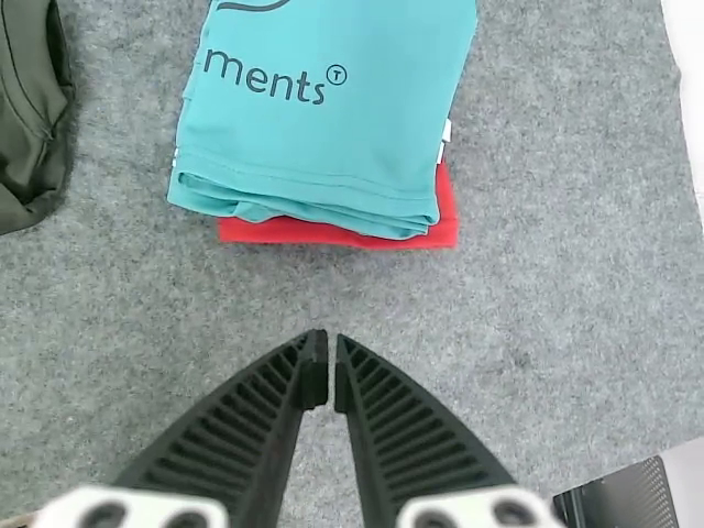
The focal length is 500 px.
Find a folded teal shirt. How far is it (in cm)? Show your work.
Position in the image: (329, 98)
Opposite edges: (181, 115), (449, 124)
Apparent size = √((449 − 181)² + (124 − 115)²) = 268 px
Physical size ≈ 14.7 cm
Depth = focal length × physical size ÷ apparent size = 500 × 14.7 ÷ 268 = 27.4 cm
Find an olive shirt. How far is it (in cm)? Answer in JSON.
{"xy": [28, 109], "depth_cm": 25.8}
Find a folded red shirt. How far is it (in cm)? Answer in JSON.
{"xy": [329, 233], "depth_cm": 27.9}
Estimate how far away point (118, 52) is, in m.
0.28
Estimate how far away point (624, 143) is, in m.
0.39
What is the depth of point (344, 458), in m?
0.31
